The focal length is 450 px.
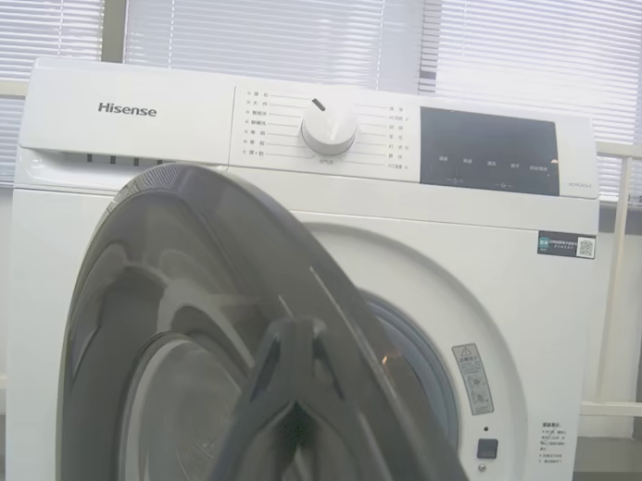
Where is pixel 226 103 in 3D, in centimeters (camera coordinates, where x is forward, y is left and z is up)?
(45.3, 9.2, 13.2)

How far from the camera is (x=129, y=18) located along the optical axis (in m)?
1.411

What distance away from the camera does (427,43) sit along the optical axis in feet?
4.953

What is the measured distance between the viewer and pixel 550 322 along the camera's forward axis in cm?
47.1

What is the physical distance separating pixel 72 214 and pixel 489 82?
143.6 centimetres

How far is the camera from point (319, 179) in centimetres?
45.0

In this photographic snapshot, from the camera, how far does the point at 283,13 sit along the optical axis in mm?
1462

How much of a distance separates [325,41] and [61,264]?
126.6 centimetres

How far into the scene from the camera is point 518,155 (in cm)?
47.9

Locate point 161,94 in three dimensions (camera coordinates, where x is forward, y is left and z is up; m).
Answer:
(0.446, 0.153, 0.139)

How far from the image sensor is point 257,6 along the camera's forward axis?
145.3 cm

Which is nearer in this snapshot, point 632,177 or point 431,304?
point 431,304

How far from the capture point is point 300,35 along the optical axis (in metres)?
1.470

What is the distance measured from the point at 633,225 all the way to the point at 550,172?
4.016 feet

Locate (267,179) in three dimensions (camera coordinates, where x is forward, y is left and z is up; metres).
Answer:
(0.444, 0.052, 0.057)

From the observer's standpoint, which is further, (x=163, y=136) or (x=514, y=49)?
(x=514, y=49)

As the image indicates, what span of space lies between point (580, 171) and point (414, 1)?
1.226 meters

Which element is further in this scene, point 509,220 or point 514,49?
point 514,49

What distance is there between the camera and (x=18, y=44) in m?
1.345

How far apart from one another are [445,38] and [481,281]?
1.276m

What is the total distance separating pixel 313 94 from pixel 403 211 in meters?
0.143
